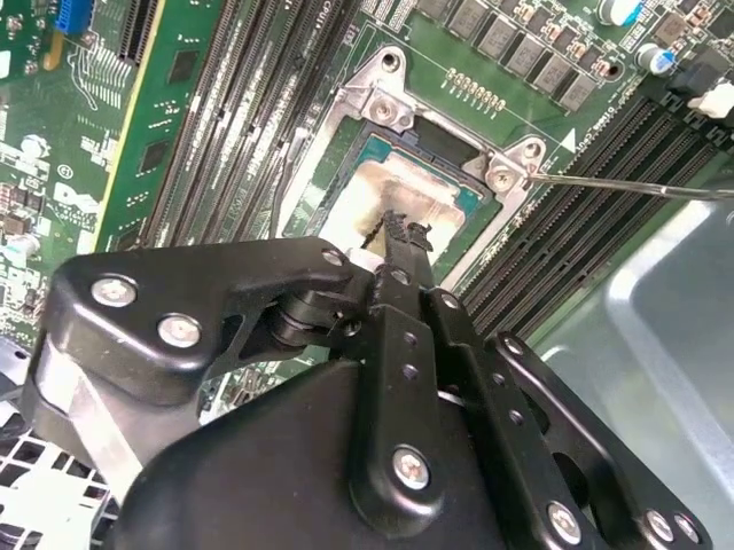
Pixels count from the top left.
(1) Is point (70, 275) at a shallower depth than point (44, 85)? Answer yes or no.
Solution: Yes.
(2) Range to point (618, 328), in cm?
Solution: 17.3 centimetres.
(3) How far off is point (592, 142) from point (700, 408), in cm?
Solution: 9.0 centimetres.
(4) depth from camera for point (727, 87)
In cm, please.
Solution: 12.6 centimetres.
(5) What is the Euclidean distance between point (44, 85) and point (727, 87), in cm?
Solution: 20.5 centimetres.
